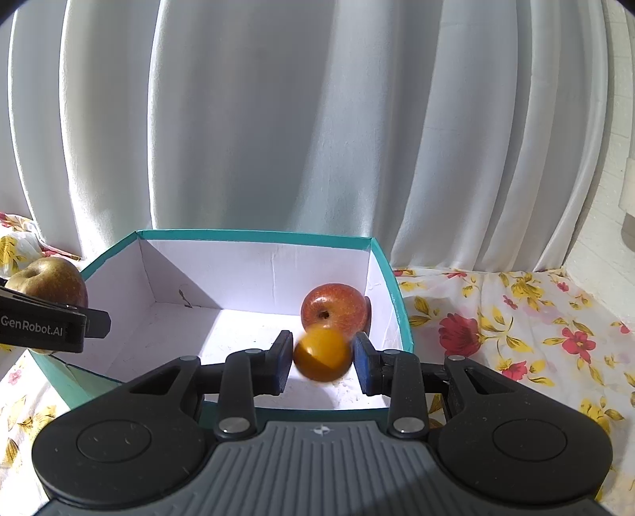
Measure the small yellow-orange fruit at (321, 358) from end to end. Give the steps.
True size ≈ 2.4 cm
Endpoints: (308, 378), (340, 332)
Apparent size = √((340 - 308)² + (378 - 332)²) = 56 px
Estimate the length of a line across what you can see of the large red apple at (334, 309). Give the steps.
True size ≈ 6.6 cm
Endpoints: (303, 300), (367, 319)
Apparent size = √((367 - 303)² + (319 - 300)²) = 67 px
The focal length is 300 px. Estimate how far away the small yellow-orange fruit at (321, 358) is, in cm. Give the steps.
Depth = focal length · true size / apparent size = 300 · 2.4 / 56 = 12.9 cm
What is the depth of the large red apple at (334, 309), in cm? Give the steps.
Depth = focal length · true size / apparent size = 300 · 6.6 / 67 = 29.6 cm
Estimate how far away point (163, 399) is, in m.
0.060
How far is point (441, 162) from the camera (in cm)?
35.0
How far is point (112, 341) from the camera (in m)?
0.269
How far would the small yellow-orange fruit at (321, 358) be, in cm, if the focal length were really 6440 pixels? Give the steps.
Depth = focal length · true size / apparent size = 6440 · 2.4 / 56 = 276.0 cm
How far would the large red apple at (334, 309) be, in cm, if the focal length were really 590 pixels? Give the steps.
Depth = focal length · true size / apparent size = 590 · 6.6 / 67 = 58.1 cm
